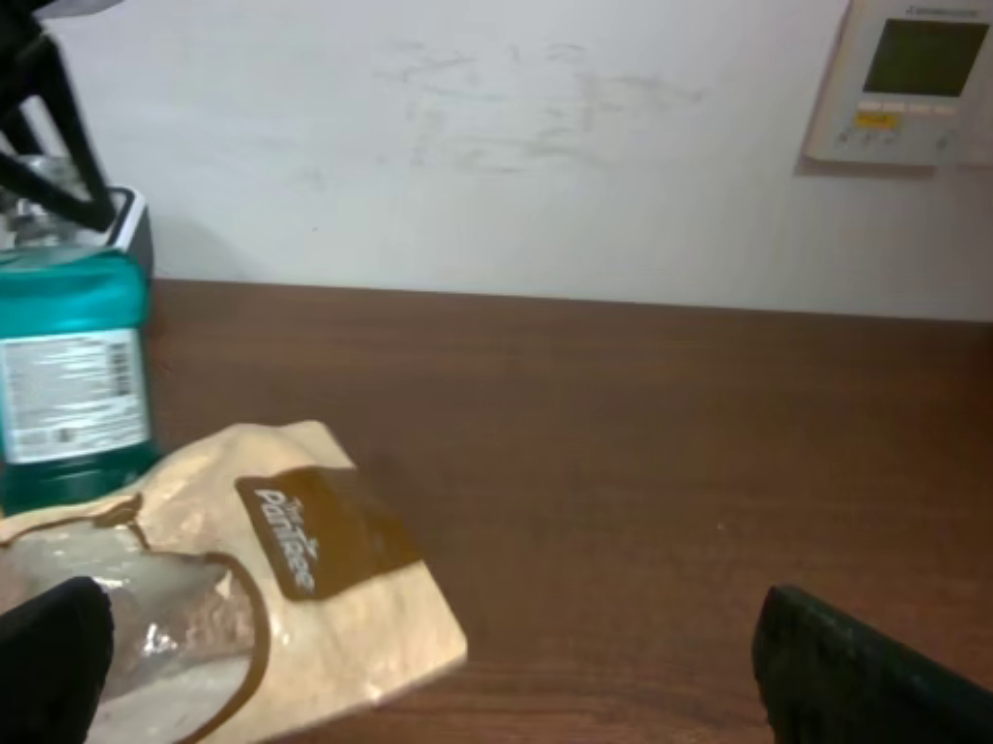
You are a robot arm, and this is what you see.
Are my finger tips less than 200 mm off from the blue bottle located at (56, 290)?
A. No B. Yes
A. No
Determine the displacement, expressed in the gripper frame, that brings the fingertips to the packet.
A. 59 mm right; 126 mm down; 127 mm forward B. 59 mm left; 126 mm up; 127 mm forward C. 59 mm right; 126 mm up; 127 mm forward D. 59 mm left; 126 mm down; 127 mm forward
D. 59 mm left; 126 mm down; 127 mm forward
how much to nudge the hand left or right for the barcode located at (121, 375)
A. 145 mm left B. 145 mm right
A. 145 mm left
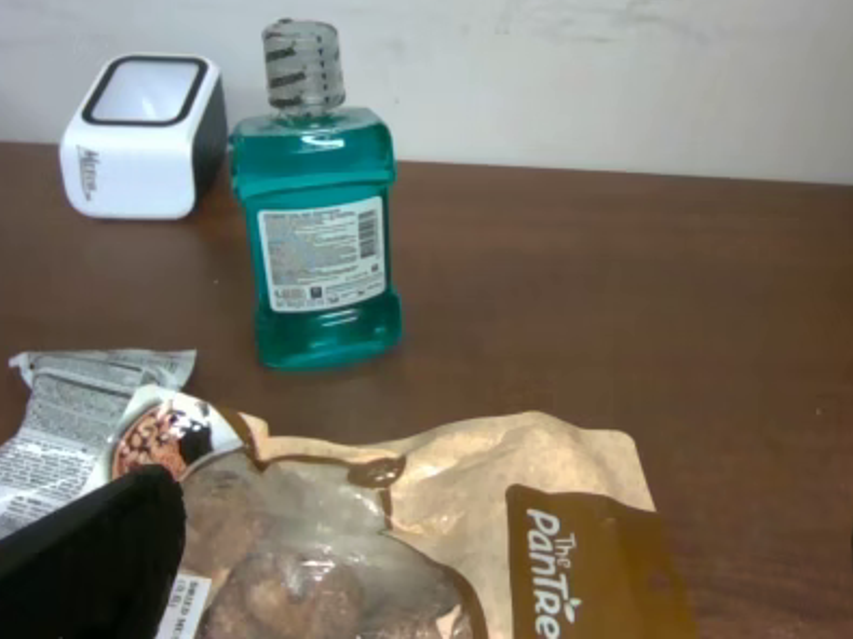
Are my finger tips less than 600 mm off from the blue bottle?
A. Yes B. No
A. Yes
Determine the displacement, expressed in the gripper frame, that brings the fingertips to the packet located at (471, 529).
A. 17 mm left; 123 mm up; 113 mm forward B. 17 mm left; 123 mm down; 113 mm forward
B. 17 mm left; 123 mm down; 113 mm forward
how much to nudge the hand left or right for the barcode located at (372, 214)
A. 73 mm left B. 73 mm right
A. 73 mm left
